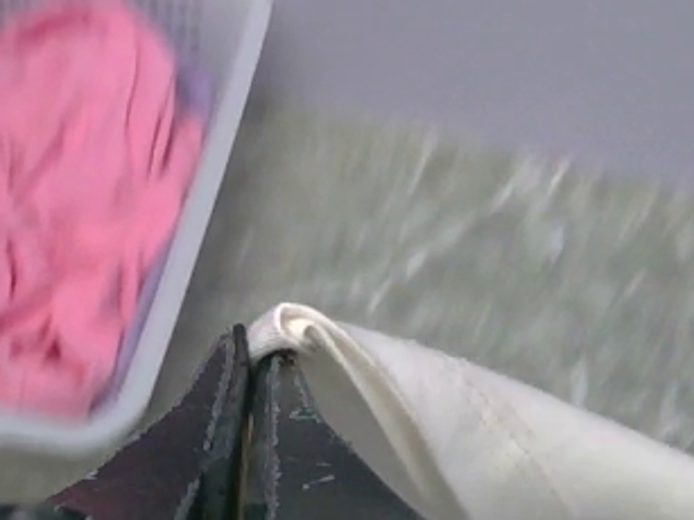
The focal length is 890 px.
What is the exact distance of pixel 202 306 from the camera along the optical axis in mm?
576

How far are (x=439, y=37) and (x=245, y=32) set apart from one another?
0.453 feet

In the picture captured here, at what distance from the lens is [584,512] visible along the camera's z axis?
0.166 m

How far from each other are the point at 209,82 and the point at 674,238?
0.356 m

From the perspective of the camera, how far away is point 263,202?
624 millimetres

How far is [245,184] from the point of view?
630 millimetres

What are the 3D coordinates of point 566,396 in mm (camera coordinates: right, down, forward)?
(141, 89, 583)

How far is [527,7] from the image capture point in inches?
22.93

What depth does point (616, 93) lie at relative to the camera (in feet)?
2.064

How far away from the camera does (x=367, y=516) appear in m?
0.079

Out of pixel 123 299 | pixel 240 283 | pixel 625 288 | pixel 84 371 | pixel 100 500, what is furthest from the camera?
pixel 625 288

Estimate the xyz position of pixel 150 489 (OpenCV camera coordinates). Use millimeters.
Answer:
(-19, 22, 83)

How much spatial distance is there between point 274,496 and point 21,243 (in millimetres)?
444

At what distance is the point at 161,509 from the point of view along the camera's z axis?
78 millimetres

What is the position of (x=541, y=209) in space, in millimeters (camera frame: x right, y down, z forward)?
(142, -37, 658)

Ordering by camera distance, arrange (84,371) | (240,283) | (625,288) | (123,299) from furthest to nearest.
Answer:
1. (625,288)
2. (240,283)
3. (123,299)
4. (84,371)

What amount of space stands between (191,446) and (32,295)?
0.416 metres

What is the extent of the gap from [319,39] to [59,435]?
348 mm

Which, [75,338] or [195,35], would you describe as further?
[195,35]

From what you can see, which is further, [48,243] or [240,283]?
[240,283]

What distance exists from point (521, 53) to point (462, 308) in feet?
0.591

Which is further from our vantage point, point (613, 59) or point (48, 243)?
point (613, 59)

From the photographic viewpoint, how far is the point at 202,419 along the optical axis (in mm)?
105
